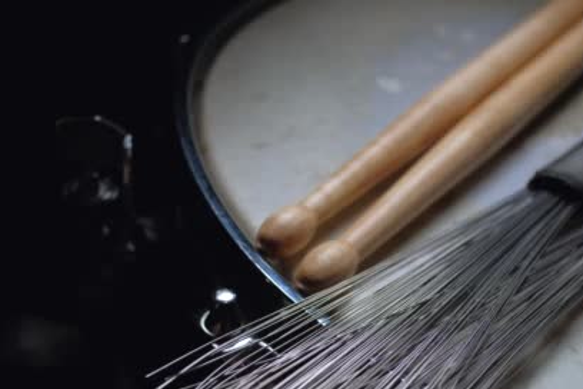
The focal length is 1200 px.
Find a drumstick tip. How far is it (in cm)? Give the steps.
Location: (326, 266)
Edges: (295, 282), (356, 250)
Size in the image = √((356 − 295)² + (282 − 250)²) = 69 px
Actual size ≈ 1.5 cm
Distance from the camera = focal length × actual size ÷ size in the image = 1200 × 1.5 ÷ 69 = 26.1 cm
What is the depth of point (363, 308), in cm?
25.3
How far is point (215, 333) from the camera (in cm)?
26.1
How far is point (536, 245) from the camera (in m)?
0.273
